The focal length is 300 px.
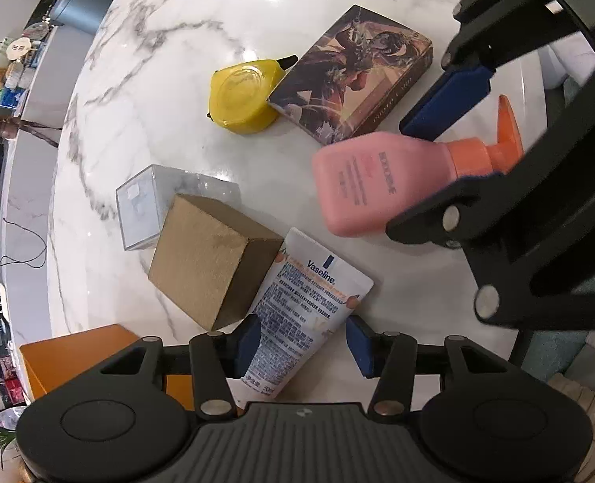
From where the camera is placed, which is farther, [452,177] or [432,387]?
[432,387]

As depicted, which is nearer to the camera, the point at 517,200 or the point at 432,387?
the point at 517,200

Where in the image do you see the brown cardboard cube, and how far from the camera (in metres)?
(207, 260), 0.144 metres

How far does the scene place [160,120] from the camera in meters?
0.22

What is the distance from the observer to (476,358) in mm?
75

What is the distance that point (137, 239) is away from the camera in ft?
0.56

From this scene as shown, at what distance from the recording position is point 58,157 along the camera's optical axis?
32.6 cm

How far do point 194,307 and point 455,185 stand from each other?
135mm

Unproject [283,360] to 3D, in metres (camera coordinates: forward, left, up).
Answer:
(0.153, 0.008, -0.066)

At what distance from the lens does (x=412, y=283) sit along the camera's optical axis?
148mm

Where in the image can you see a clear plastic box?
(144,205)

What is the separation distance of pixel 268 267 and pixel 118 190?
0.12 m

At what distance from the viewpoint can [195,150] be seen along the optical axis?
204 mm

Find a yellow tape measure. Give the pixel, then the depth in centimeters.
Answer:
(243,97), 16.4 centimeters

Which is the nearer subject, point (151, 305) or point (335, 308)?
point (335, 308)

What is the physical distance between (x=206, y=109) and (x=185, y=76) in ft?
0.17

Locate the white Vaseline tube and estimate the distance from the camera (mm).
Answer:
(302, 308), 156 mm

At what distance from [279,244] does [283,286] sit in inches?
0.92

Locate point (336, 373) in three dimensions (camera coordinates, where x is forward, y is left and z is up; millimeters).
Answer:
(164, -23, -79)

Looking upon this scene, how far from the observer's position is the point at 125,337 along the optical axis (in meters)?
0.23

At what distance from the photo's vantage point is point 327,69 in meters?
0.14

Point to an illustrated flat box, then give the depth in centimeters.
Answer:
(353, 71), 13.4 centimeters
